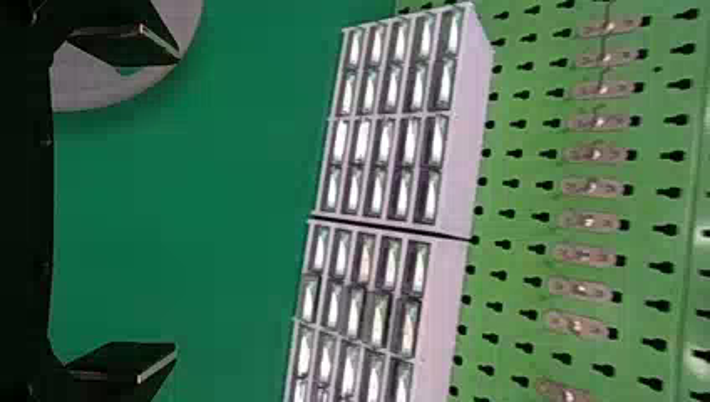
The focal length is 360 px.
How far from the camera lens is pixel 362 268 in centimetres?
52.2

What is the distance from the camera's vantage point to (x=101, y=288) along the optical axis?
356mm

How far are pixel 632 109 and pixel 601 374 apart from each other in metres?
0.37

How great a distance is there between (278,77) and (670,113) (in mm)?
543

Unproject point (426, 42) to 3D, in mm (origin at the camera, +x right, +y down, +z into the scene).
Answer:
(101, -236, 525)

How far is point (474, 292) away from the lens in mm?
589

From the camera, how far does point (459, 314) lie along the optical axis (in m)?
0.59

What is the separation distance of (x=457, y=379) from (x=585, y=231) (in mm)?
301

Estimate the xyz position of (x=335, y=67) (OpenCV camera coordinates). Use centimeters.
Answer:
(-3.6, -23.5, 61.9)

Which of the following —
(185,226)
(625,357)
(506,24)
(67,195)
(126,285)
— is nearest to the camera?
(67,195)

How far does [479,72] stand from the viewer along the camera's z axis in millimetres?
566

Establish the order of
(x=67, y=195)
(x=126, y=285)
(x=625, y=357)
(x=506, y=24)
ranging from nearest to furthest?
(x=67, y=195)
(x=126, y=285)
(x=625, y=357)
(x=506, y=24)

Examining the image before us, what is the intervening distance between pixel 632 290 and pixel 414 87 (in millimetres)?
408

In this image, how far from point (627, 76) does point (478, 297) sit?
0.39 m

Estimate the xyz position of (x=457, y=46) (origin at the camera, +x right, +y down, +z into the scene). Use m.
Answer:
(0.141, -0.221, 0.502)

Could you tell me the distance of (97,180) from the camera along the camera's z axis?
0.34 meters

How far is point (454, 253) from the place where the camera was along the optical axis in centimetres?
54.4

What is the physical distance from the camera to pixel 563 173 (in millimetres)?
544

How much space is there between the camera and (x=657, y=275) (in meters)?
0.47

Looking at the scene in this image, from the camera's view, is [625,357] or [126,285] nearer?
[126,285]

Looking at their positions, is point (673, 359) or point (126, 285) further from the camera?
point (673, 359)

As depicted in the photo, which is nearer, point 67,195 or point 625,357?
point 67,195

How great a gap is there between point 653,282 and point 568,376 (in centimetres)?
17.0
